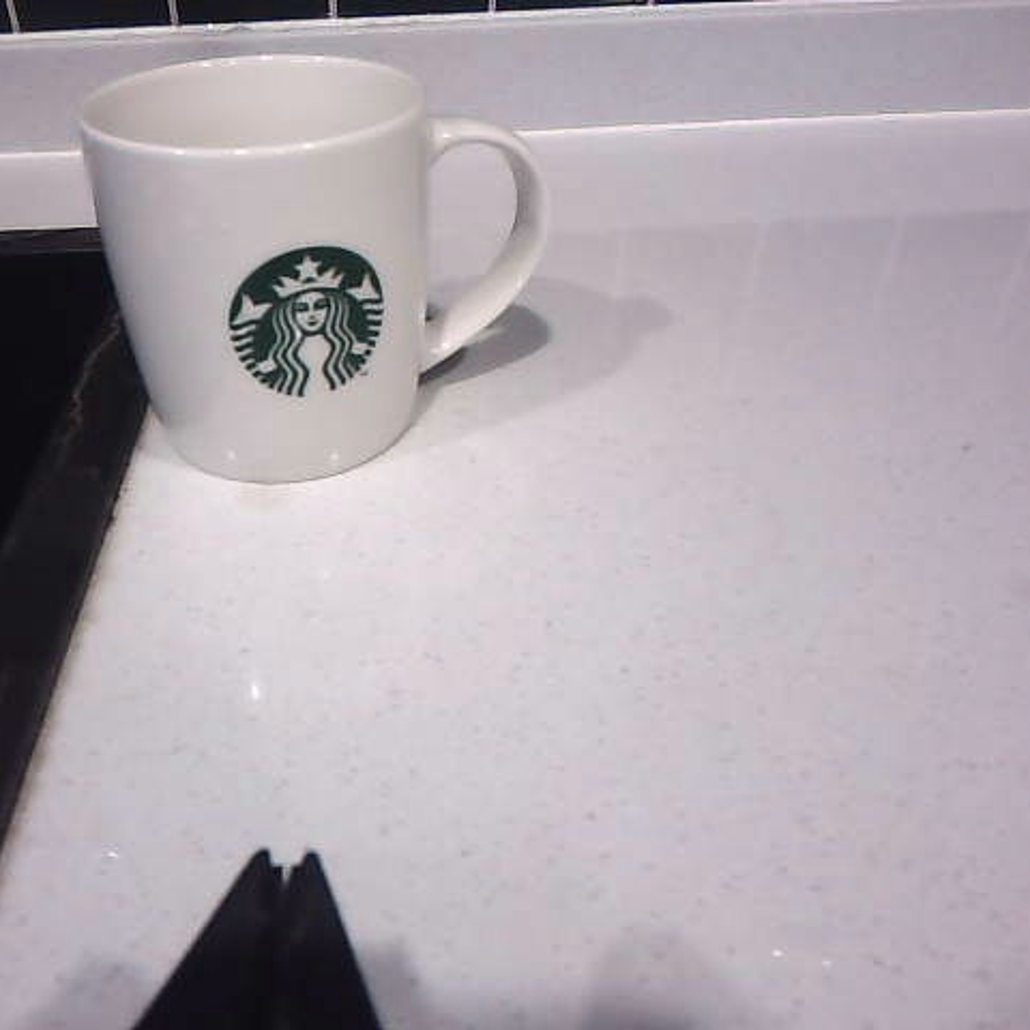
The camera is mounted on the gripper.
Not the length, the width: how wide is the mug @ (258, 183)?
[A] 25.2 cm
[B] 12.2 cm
B

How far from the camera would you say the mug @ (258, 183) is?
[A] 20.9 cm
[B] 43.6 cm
A

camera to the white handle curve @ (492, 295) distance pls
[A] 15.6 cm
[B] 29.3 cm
B

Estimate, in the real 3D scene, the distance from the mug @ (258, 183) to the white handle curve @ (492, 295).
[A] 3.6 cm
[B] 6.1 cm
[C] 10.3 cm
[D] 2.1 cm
C

